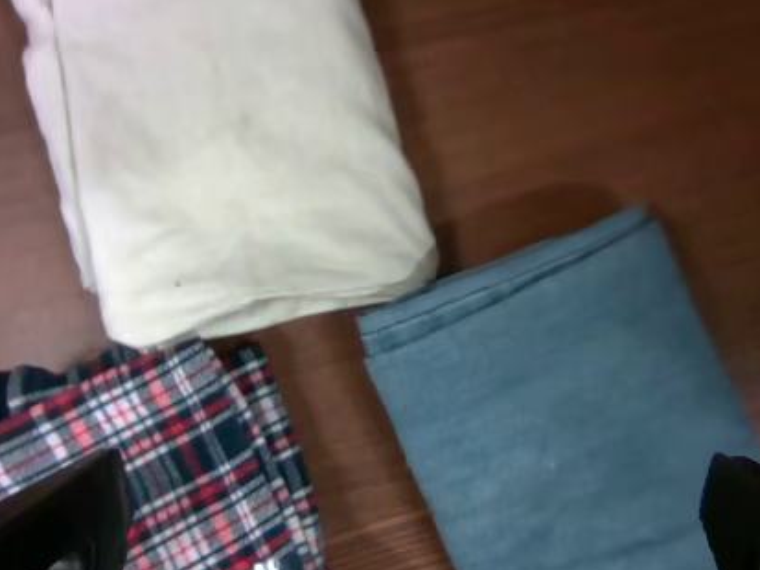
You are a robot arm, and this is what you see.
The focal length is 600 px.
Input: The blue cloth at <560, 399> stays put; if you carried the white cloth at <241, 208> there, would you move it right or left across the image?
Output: Right
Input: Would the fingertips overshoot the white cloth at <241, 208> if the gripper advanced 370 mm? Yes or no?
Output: Yes
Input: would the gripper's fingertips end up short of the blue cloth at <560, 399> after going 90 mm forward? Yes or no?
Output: Yes
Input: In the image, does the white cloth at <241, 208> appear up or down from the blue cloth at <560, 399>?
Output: Up
